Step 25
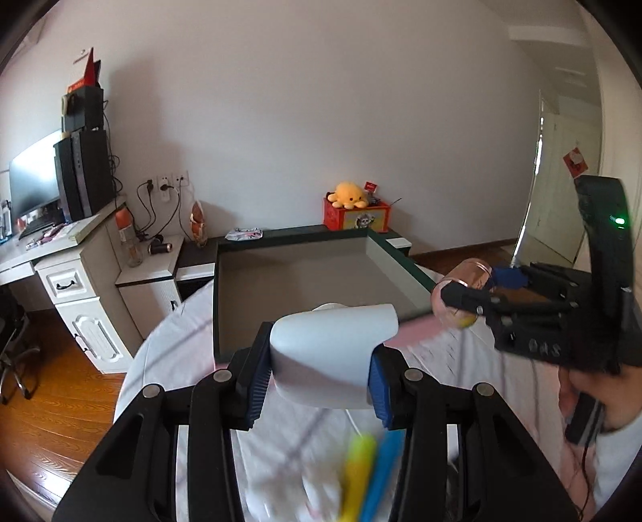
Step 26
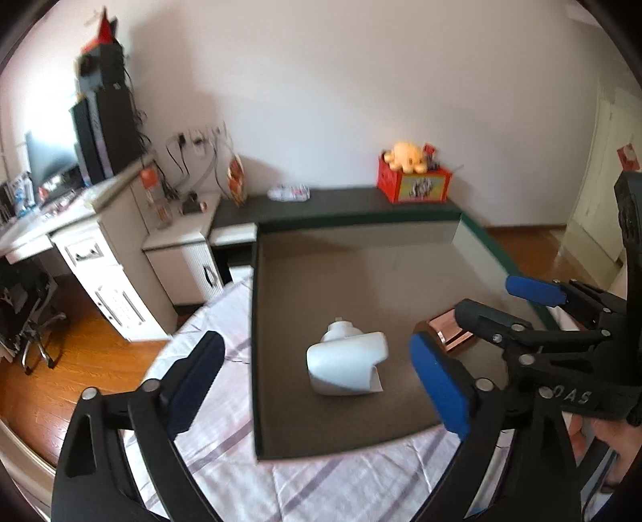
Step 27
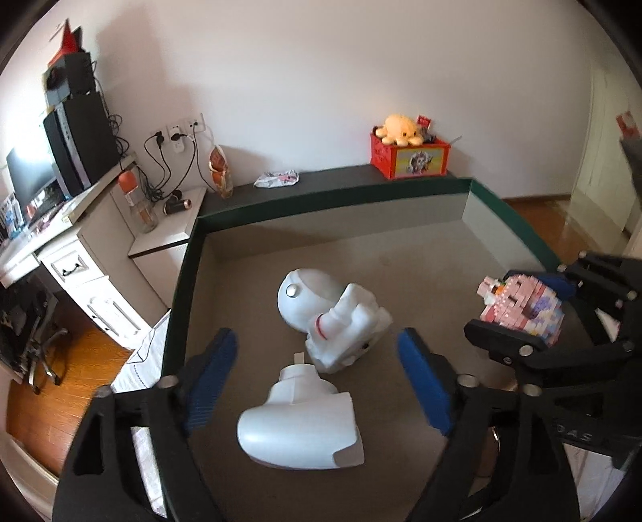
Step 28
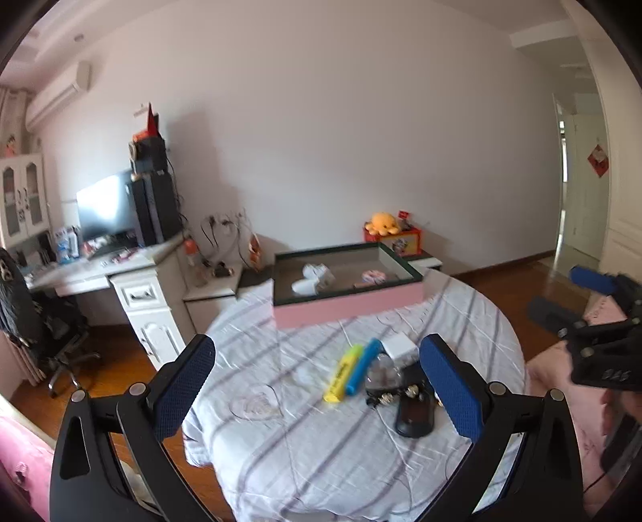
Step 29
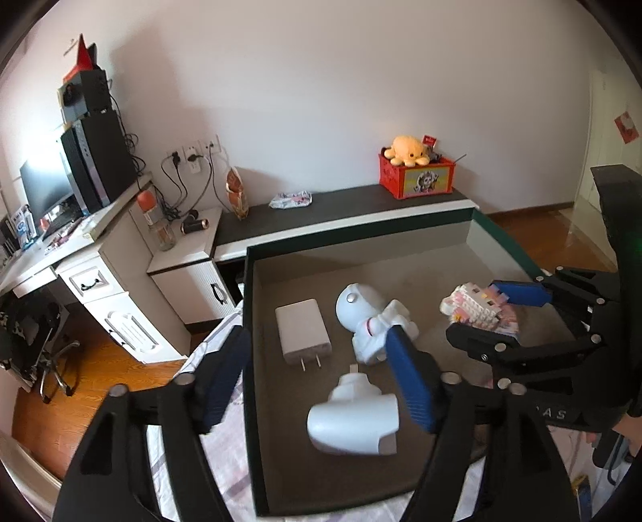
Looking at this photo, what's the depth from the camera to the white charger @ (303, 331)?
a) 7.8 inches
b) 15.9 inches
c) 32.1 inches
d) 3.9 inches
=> a) 7.8 inches
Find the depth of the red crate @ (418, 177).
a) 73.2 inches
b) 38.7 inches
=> b) 38.7 inches
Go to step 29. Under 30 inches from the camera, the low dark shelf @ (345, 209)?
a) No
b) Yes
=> a) No
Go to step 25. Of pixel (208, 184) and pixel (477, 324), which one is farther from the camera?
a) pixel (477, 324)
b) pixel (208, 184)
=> b) pixel (208, 184)
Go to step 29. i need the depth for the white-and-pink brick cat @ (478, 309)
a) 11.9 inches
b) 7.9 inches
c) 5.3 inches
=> c) 5.3 inches
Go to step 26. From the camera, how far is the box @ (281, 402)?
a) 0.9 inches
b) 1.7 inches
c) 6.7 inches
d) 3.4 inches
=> c) 6.7 inches
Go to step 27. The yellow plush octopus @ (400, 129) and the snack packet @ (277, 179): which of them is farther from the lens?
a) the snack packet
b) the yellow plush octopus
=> a) the snack packet
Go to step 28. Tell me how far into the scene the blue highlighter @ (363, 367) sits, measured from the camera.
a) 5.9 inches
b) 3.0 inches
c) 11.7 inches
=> c) 11.7 inches
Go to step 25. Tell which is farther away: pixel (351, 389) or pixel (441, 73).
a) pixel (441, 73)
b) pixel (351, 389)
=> a) pixel (441, 73)
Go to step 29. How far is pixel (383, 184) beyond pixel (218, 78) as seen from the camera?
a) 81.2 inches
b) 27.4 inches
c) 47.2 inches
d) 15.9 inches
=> d) 15.9 inches
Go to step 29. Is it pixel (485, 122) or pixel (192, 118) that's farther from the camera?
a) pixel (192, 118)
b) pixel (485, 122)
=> b) pixel (485, 122)
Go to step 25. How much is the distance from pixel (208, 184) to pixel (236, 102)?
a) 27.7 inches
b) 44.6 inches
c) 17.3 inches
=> c) 17.3 inches
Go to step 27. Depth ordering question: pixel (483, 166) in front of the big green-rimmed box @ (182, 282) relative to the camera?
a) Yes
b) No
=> b) No
